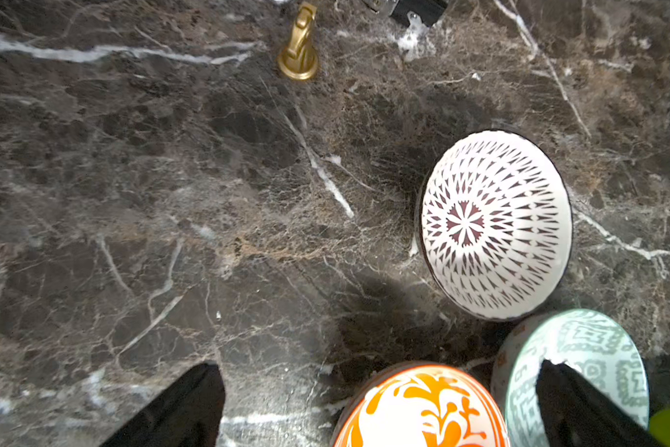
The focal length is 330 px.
Q1. I'd like to know the width of the pale patterned bowl @ x=497, y=226. I need it in cm. Digits only.
A1. 10.2

Q2. Distance, the small gold chess knight @ x=298, y=63 to the orange leaf-patterned bowl @ x=422, y=439 in cm? Digits only.
A2. 24.0

Q3. I'd like the distance from the camera to the small gold chess knight. I need it in cm. Digits only.
A3. 22.0

Q4. Tell me the distance from the camera to the pale patterned bowl @ x=497, y=226. I need it in cm. Digits only.
A4. 23.9

